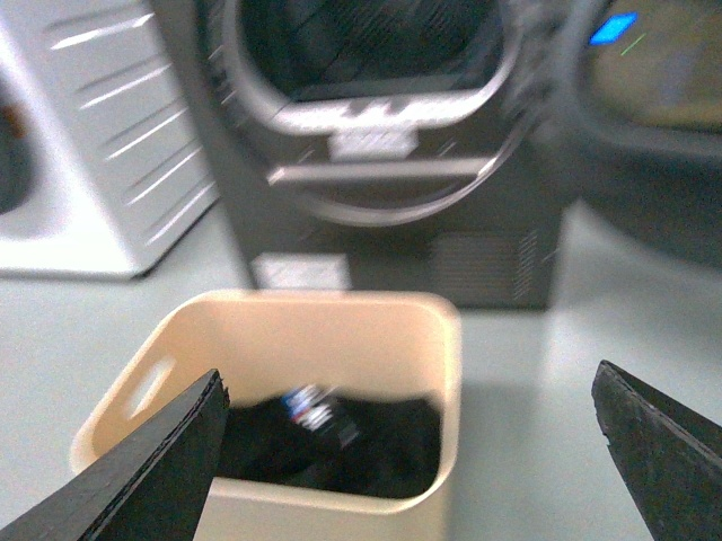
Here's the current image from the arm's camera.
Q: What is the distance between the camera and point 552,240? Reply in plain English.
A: The range from the camera to point 552,240 is 715 mm.
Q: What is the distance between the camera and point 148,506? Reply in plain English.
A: The range from the camera to point 148,506 is 70 mm.
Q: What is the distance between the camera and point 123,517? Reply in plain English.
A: The range from the camera to point 123,517 is 64 mm.
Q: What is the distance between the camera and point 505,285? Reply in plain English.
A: The range from the camera to point 505,285 is 778 mm.
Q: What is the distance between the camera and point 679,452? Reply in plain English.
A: The range from the camera to point 679,452 is 74 mm.
